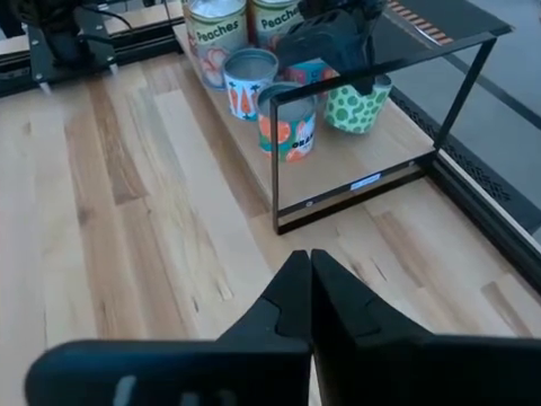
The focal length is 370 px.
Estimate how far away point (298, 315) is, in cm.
6.6
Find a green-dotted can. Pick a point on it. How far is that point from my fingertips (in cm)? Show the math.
Where the fingertips would meet: at (305, 268), depth: about 10.9 cm
Green-dotted can: at (353, 108), depth: about 38.5 cm
Forward = object depth - fingertip depth = 38.5 - 10.9 = 27.6 cm
Right of the fingertips: about 7.7 cm
Down from the fingertips: about -12.0 cm
Straight-line distance = sqrt(forward^2 + right^2 + down^2) = sqrt(27.6^2 + 7.7^2 + (-12.0)^2) = 31.1 cm
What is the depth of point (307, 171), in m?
0.40
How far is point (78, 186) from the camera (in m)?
0.45
